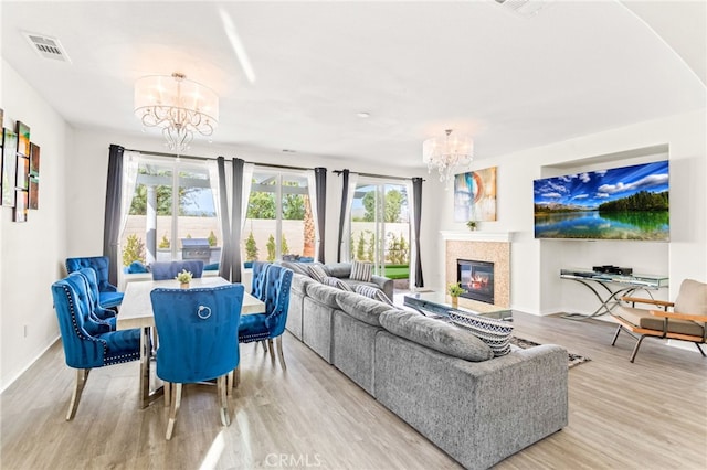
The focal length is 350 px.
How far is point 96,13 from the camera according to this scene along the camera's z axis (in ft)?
7.73

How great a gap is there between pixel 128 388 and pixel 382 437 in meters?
2.25

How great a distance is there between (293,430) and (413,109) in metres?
3.54

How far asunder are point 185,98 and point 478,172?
5.60 metres

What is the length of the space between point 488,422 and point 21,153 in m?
4.55

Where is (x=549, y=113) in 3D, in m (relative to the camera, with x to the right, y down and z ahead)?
(2.39, -1.49, 4.23)

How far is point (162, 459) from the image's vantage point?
2090mm

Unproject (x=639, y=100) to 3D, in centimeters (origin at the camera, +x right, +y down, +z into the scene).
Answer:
(315, -148, 382)

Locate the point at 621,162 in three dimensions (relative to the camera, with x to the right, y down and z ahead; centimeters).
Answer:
(415, -112, 536)

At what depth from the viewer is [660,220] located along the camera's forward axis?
14.3ft

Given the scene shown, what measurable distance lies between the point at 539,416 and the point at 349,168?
19.2ft

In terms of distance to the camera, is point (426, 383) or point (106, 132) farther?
point (106, 132)

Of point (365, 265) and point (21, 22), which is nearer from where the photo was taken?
point (21, 22)

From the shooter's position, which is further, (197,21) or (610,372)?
(610,372)

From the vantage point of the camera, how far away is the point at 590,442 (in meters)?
2.30

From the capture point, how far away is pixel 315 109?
419cm

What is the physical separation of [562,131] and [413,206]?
11.5ft

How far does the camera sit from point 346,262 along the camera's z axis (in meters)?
7.27

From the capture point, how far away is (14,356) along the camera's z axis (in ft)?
10.6

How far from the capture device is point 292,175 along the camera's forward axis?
689 centimetres

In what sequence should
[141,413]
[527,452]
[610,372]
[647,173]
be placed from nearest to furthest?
[527,452]
[141,413]
[610,372]
[647,173]

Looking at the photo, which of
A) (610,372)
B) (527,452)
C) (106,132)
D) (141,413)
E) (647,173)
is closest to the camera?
(527,452)

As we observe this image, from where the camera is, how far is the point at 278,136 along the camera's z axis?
5.36m
